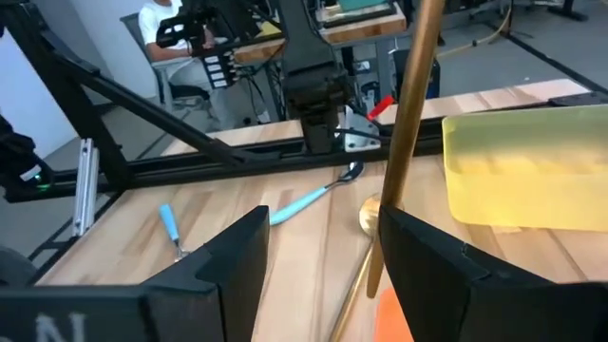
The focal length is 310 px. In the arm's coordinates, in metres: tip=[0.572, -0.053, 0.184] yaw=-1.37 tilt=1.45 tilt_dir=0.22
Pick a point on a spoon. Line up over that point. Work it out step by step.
Spoon: at (281, 215)
Going straight down, the gripper lands: below the picture
Offset right in the picture ≈ -0.067 m
Offset up in the picture ≈ 0.225 m
Picture right, in the arm's axes = (cos(yaw), sin(yaw)) = (cos(-1.37), sin(-1.37)) = (0.199, -0.980)
Picture up, in the arm's axes = (-sin(yaw), cos(yaw)) = (0.980, 0.199)
Move = offset right · picture right + offset up · picture up = -0.067 · (0.199, -0.980) + 0.225 · (0.980, 0.199) = (0.207, 0.110) m
Goal = tip + move = (0.572, -0.053) + (0.207, 0.110) = (0.779, 0.057) m
Distance to move = √(0.207² + 0.110²) = 0.234 m
Lined up before moving (within 0.02 m)? 0.234 ≥ 0.02, so no
